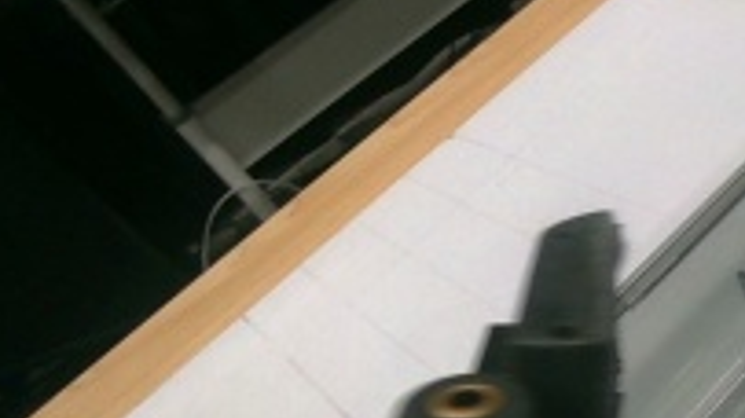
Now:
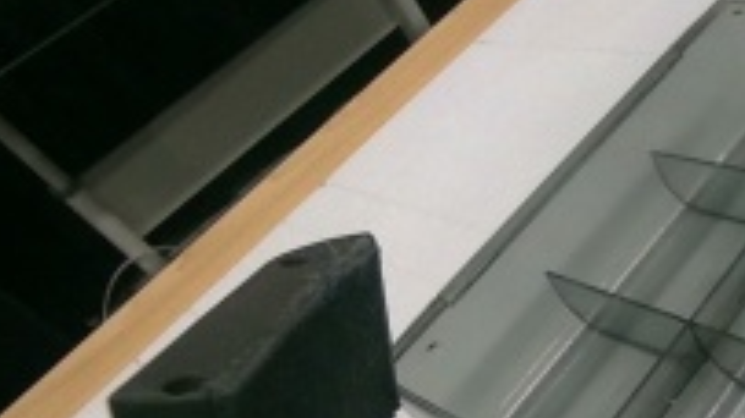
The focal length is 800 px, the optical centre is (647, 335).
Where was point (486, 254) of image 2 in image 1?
[675, 247]
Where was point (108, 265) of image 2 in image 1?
[211, 195]
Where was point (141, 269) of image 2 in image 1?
[241, 200]
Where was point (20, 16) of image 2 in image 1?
out of view
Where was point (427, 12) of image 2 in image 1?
out of view
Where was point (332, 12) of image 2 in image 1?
out of view
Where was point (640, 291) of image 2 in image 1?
out of view
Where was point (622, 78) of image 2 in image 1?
out of view
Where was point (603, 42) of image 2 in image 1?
out of view
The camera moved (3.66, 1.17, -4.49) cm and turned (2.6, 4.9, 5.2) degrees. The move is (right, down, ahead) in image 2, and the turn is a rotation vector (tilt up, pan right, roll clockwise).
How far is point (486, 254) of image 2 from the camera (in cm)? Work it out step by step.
Match in image 1: (675, 247)
Lens distortion: small
Without the rotation = (675, 247) rotated by (-2.6, -4.9, -5.2) degrees = (600, 284)
Disparity in x = 600 - 486 = 114 px
Pixels from centre = 600 - 647 = -47 px
Depth = (focal length · move right - pixels from centre · move ahead) / disparity = (800 · 3.66 - (-47) · (-4.49)) / 114 = (2928 - 211.03) / 114 = 2716.97 / 114 = 23.8 cm
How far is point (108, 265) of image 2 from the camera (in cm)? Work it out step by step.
Match in image 1: (211, 195)
Lens distortion: small
Without the rotation = (211, 195) rotated by (-2.6, -4.9, -5.2) degrees = (111, 271)
Disparity in y = 271 - 265 = 6 px, too small to triangulate
Depth ≈ 145.6 cm
